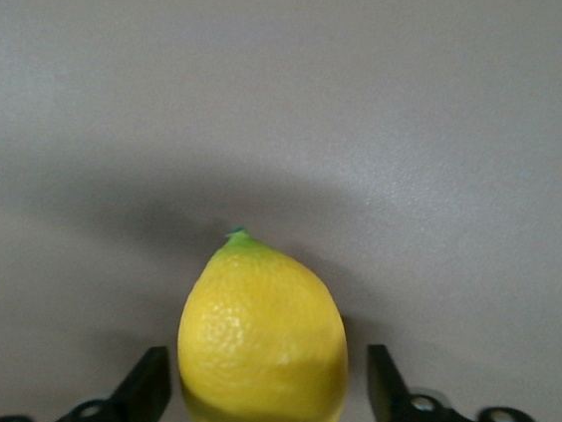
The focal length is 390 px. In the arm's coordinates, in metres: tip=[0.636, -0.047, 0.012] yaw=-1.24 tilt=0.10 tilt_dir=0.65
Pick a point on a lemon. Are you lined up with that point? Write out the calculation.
Lemon: pixel (262, 348)
Going straight down, the gripper lands at: (269, 355)
Offset right in the picture: about 0.002 m
Offset up in the picture: about 0.019 m
Picture right, in the arm's axes = (cos(yaw), sin(yaw)) = (cos(-1.24), sin(-1.24)) = (0.325, -0.946)
Picture up, in the arm's axes = (-sin(yaw), cos(yaw)) = (0.946, 0.325)
Move = offset right * picture right + offset up * picture up = 0.002 * (0.325, -0.946) + 0.019 * (0.946, 0.325) = (0.019, 0.004) m
New position = tip + move = (0.636, -0.047) + (0.019, 0.004) = (0.655, -0.043) m
Distance to move = sqrt(0.019^2 + 0.004^2) = 0.019 m
Lined up (within 0.02 m)? 0.019 < 0.02, so yes
